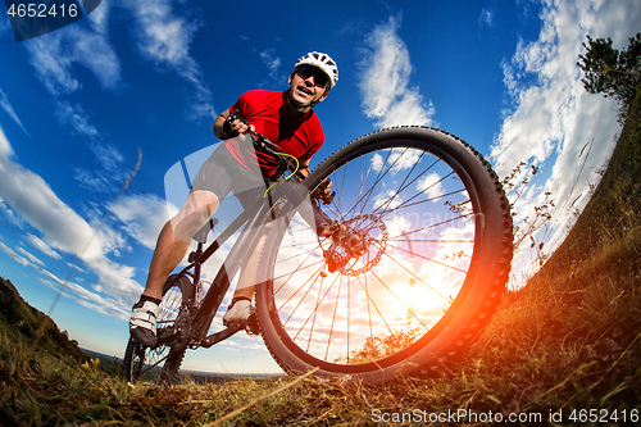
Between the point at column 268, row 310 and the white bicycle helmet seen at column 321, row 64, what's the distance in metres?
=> ~1.13 m
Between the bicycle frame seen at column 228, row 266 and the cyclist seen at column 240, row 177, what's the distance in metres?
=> ~0.41 m
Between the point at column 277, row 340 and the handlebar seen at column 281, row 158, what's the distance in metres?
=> ~0.70 m
